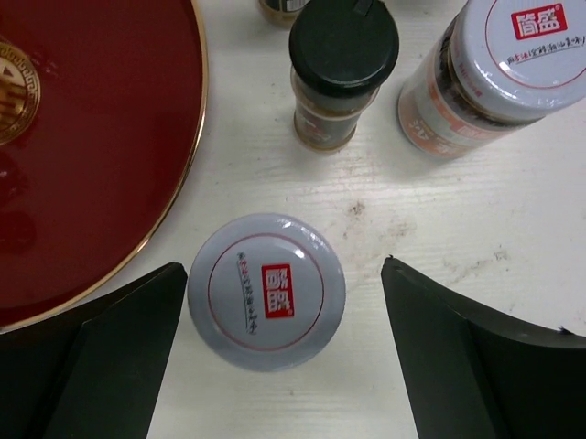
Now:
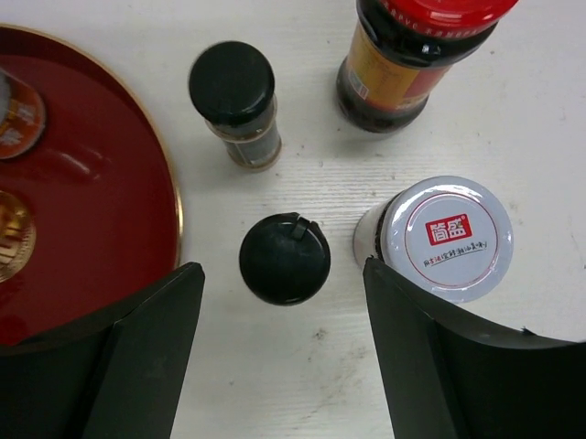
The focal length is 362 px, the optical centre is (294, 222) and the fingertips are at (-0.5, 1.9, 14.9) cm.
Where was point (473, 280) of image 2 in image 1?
[566, 82]
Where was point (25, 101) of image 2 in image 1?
out of view
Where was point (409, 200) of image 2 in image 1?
out of view
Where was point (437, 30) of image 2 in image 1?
out of view
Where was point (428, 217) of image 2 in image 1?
[515, 7]
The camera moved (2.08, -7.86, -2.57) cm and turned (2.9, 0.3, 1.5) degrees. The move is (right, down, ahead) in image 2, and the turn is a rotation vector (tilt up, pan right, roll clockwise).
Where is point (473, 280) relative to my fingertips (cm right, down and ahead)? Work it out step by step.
Match in image 1: (566, 82)
Lens distortion: small
Corrected for the turn = (566, 82) rotated by (-2.9, -0.3, -1.5) degrees = (555, 96)
Disparity in y = 96 - 280 = -184 px
Pixels from centre = 96 - 222 = -126 px
Depth = (focal length * move down - pixels from centre * move ahead) / disparity = (362 * (-7.86) - (-126) * (-2.57)) / (-184) = (-2845.32 - 323.82) / (-184) = -3169.14 / (-184) = 17.2 cm
Right of the camera = (x - centre x) * depth / focal length = (473 - 294) * 17.2 / 362 = 8.5 cm
Down from the camera = (y - centre y) * depth / focal length = (280 - 222) * 17.2 / 362 = 2.8 cm
From the fingertips = (right, down, depth) - fingertips = (8.5, 2.8, 17.2) - (-0.5, 1.9, 14.9) = (9.0, 0.9, 2.3) cm
Between the fingers? no
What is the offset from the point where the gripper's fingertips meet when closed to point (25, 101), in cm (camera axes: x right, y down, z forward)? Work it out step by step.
Match in image 1: out of view, so can't triangulate
Depth: about 24.4 cm
Right of the camera: about -18.5 cm
Down from the camera: about -8.3 cm
From the fingertips = (right, down, depth) - fingertips = (-18.5, -8.3, 24.4) - (-0.5, 1.9, 14.9) = (-18.0, -10.2, 9.5) cm
Between the fingers? no
